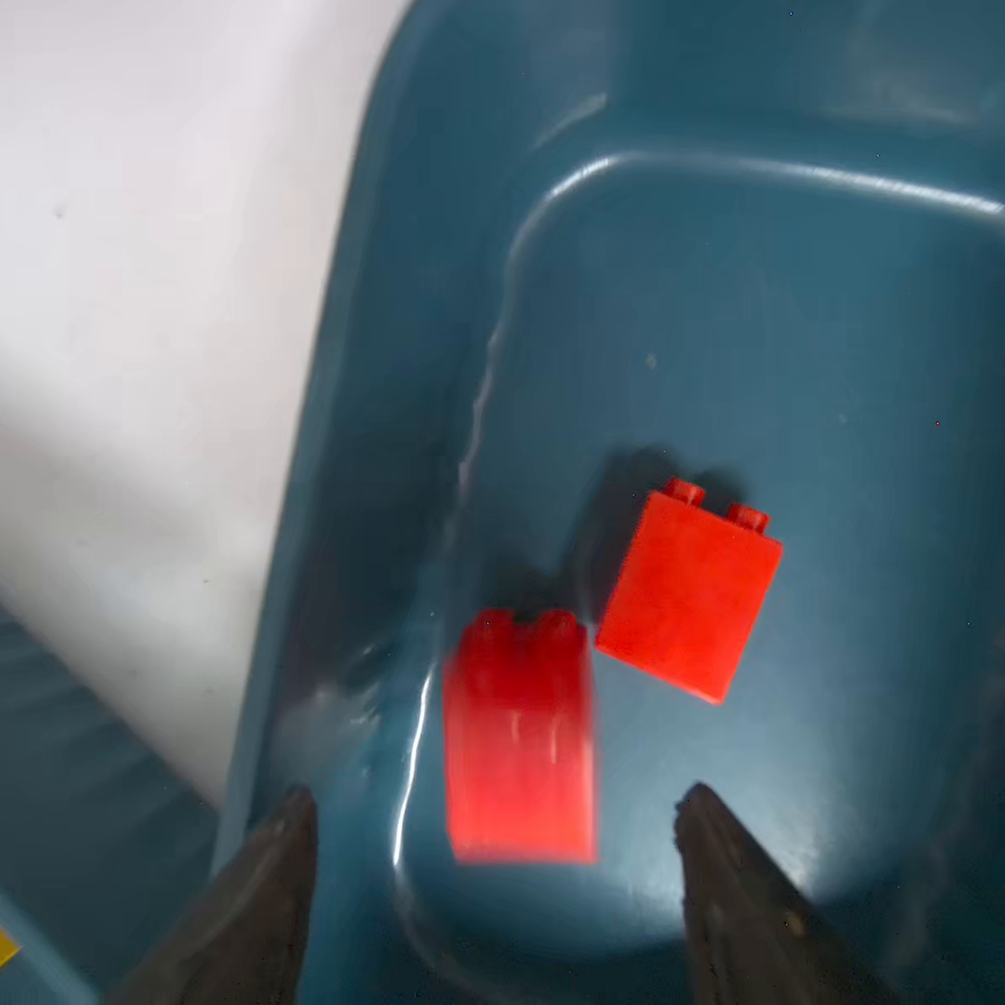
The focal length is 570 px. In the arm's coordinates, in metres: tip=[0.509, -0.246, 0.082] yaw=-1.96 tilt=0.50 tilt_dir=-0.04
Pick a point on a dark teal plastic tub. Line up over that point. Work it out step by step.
Dark teal plastic tub: pixel (824, 304)
Going straight down, the gripper lands at: (507, 763)
Offset right in the image ≈ 0.073 m
Offset up in the image ≈ 0.093 m
Image right, in the arm's axes = (cos(yaw), sin(yaw)) = (cos(-1.96), sin(-1.96)) = (-0.379, -0.925)
Image up, in the arm's axes = (-sin(yaw), cos(yaw)) = (0.925, -0.379)
Move = offset right × image right + offset up × image up = 0.073 × (-0.379, -0.925) + 0.093 × (0.925, -0.379) = (0.058, -0.103) m
Target = tip + move = (0.509, -0.246) + (0.058, -0.103) = (0.567, -0.349) m
Length of the move = √(0.058² + (-0.103)²) = 0.118 m
Lined up before the move (within 0.02 m)? 0.118 ≥ 0.02, so no
